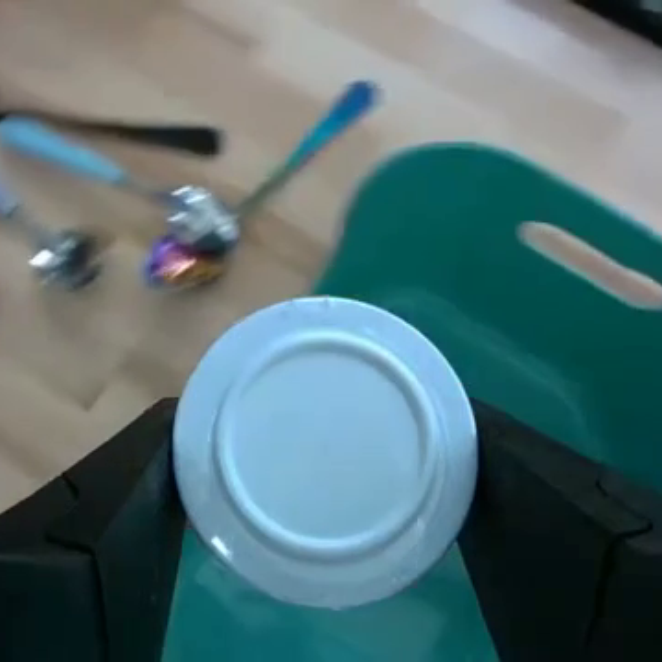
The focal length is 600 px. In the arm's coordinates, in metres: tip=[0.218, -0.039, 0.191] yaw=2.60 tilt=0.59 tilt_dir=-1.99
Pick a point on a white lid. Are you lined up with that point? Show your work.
White lid: at (326, 458)
Spot straight below the gripper: (326, 429)
Offset right in the image ≈ 0.000 m
Offset up in the image ≈ -0.006 m
Image right, in the arm's axes = (cos(yaw), sin(yaw)) = (cos(2.60), sin(2.60)) = (-0.857, 0.516)
Image up, in the arm's axes = (-sin(yaw), cos(yaw)) = (-0.516, -0.857)
Move = offset right × image right + offset up × image up = 0.000 × (-0.857, 0.516) + (-0.006) × (-0.516, -0.857) = (0.003, 0.005) m
New position = tip + move = (0.218, -0.039) + (0.003, 0.005) = (0.221, -0.034) m
Distance to move = √(0.003² + 0.005²) = 0.006 m
Lined up (within 0.02 m)? 0.006 < 0.02, so yes
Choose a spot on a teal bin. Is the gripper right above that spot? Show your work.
Teal bin: at (611, 339)
Spot straight below the gripper: (326, 429)
Offset right in the image ≈ 0.129 m
Offset up in the image ≈ 0.049 m
Image right, in the arm's axes = (cos(yaw), sin(yaw)) = (cos(2.60), sin(2.60)) = (-0.857, 0.516)
Image up, in the arm's axes = (-sin(yaw), cos(yaw)) = (-0.516, -0.857)
Move = offset right × image right + offset up × image up = 0.129 × (-0.857, 0.516) + 0.049 × (-0.516, -0.857) = (-0.136, 0.025) m
New position = tip + move = (0.218, -0.039) + (-0.136, 0.025) = (0.082, -0.014) m
Distance to move = √((-0.136)² + 0.025²) = 0.138 m
Lined up (within 0.02 m)? 0.138 ≥ 0.02, so no
